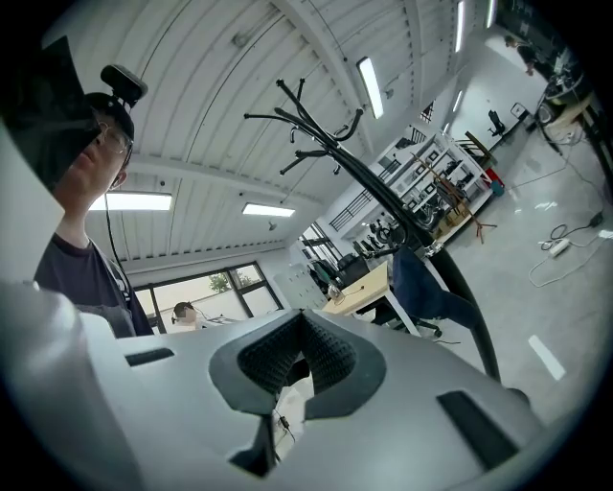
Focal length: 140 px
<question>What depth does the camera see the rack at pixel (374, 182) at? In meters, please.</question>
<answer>0.35</answer>
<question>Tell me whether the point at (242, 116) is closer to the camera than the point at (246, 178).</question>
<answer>yes</answer>
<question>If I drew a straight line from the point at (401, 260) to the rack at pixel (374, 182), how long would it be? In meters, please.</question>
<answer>0.22</answer>
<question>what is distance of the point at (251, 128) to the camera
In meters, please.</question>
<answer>1.52</answer>
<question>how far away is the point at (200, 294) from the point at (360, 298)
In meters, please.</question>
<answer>3.22</answer>
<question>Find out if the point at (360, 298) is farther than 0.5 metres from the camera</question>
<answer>yes</answer>
